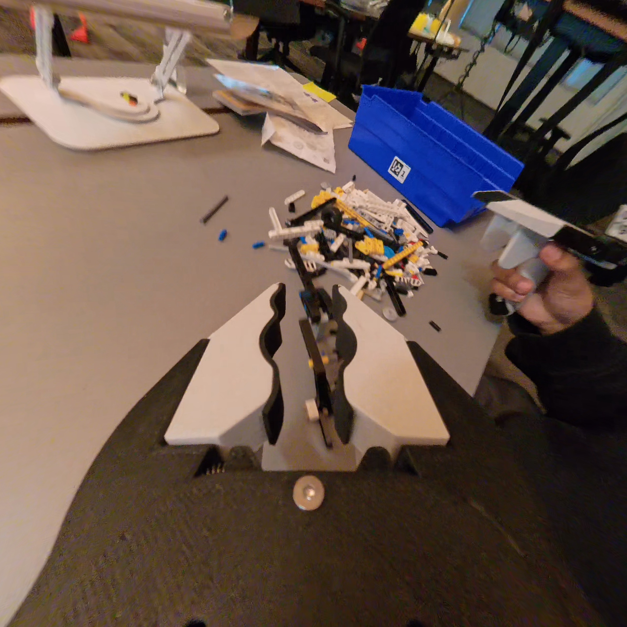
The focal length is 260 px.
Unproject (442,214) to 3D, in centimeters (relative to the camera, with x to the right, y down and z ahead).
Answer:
(23.0, -17.6, 46.8)

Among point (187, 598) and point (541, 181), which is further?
point (541, 181)

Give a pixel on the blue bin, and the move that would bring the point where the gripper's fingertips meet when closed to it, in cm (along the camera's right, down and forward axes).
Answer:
[434,159], offset (20.1, -24.1, 28.4)

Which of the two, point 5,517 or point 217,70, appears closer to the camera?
point 5,517

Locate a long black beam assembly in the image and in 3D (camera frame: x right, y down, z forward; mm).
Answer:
(313, 353), at (0, 32, 213)

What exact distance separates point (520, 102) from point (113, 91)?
1.74 metres

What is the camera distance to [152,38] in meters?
2.28

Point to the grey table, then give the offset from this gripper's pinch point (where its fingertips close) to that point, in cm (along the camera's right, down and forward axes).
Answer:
[119,271], offset (-17.9, -2.4, 8.9)

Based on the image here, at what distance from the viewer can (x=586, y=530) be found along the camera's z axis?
8.07 inches

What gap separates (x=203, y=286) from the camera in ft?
0.86

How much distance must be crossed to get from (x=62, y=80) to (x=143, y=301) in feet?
1.31

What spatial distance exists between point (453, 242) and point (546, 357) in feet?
0.76

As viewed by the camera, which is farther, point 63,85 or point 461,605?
point 63,85

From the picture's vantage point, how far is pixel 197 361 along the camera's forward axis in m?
0.09

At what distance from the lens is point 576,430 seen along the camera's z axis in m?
0.28

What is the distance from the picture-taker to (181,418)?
0.07 m

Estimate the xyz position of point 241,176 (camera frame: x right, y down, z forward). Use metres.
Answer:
(-0.104, -0.199, 0.383)

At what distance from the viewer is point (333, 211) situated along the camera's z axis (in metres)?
0.35

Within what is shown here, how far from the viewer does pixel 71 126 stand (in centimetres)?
32.4

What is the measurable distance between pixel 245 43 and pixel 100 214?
3.86m
